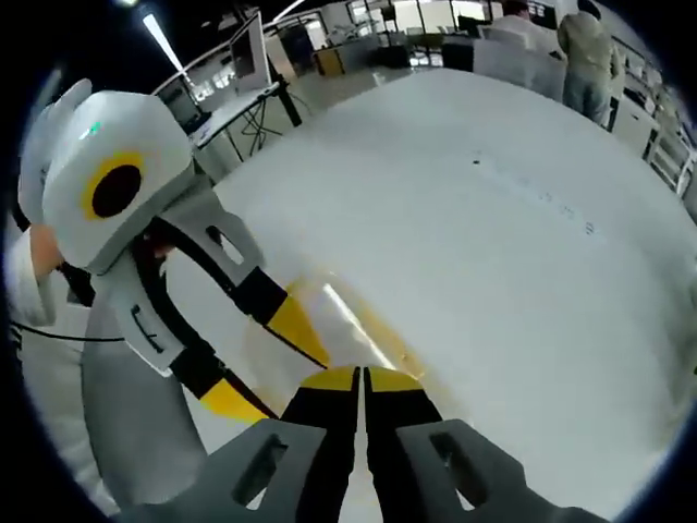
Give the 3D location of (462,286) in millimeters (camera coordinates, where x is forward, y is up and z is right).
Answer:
(224, -22, 110)

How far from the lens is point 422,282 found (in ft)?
0.783

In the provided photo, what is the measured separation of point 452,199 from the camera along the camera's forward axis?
0.285 m

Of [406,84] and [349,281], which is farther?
[406,84]

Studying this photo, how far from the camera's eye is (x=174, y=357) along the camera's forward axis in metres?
0.082

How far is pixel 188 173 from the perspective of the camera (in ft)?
0.260

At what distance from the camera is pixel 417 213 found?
287mm

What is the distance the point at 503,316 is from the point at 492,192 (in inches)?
7.06

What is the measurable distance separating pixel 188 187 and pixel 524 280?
296 millimetres

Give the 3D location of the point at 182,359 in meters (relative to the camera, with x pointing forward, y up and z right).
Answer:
(0.084, -0.047, -0.088)

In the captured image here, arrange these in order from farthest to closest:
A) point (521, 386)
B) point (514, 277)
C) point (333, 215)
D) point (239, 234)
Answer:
1. point (333, 215)
2. point (514, 277)
3. point (521, 386)
4. point (239, 234)

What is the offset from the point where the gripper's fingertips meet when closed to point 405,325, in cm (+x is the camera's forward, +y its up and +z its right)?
(9.3, -0.4, 3.7)

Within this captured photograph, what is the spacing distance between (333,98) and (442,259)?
3584 millimetres

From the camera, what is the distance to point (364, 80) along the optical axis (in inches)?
120.84

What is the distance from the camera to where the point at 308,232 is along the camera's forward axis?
32.1 centimetres

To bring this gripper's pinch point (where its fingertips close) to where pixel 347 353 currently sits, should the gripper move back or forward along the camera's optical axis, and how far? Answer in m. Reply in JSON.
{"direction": "forward", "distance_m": 0.093}

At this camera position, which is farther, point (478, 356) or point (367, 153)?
point (367, 153)

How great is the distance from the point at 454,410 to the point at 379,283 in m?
0.154

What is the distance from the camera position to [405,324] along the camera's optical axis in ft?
0.726

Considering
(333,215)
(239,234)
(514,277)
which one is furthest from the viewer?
(333,215)

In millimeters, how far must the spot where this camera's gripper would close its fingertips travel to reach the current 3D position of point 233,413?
88

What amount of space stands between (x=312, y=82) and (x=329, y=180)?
5.135 metres

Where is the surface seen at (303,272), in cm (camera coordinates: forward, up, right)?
(28.7, -0.9, -6.8)

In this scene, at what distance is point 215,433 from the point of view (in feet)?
0.652

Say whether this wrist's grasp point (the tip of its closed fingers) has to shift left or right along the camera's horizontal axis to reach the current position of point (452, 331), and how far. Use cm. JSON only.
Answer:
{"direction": "right", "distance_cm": 8.1}

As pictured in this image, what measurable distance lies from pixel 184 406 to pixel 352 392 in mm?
372

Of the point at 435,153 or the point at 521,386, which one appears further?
the point at 435,153
